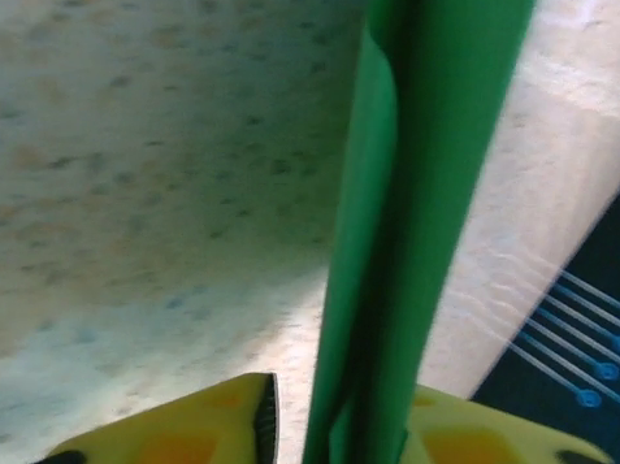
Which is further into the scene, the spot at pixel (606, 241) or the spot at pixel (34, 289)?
the spot at pixel (606, 241)

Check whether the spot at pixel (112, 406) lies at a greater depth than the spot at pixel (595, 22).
nope

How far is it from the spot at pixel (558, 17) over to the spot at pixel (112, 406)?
about 0.182 meters

